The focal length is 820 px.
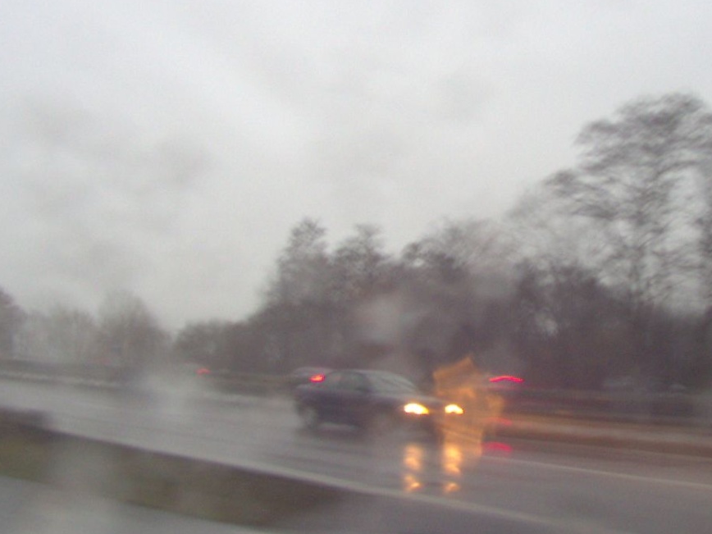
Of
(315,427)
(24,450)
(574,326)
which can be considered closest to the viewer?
(24,450)

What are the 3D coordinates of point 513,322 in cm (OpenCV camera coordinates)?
(1107, 376, 5623)

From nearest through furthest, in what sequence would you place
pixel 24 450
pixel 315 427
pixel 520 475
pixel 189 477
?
1. pixel 189 477
2. pixel 520 475
3. pixel 24 450
4. pixel 315 427

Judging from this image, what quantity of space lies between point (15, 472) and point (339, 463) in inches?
194

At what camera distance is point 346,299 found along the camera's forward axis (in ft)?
231

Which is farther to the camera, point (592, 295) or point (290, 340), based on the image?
point (290, 340)

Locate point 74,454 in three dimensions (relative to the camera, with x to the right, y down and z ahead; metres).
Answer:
(-4.62, 3.04, 13.89)

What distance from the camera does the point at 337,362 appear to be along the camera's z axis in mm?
72574

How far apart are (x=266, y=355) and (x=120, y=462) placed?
61036 mm

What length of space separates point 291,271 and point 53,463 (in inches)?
2322

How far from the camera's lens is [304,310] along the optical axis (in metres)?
65.9

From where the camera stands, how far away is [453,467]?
42.6 feet

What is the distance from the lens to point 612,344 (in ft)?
132

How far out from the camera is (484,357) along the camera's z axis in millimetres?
50094

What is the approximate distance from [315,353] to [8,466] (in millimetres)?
52335

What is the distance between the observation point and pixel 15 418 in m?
16.3

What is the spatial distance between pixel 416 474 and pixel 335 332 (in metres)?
54.7

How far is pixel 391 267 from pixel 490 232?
16818 millimetres

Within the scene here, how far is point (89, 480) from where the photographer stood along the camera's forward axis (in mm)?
11569

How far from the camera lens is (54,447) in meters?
14.7

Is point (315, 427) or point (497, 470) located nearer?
point (497, 470)

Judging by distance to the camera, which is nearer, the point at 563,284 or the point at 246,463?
the point at 246,463

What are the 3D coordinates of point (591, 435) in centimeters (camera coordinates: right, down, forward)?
(496, 343, 1655)
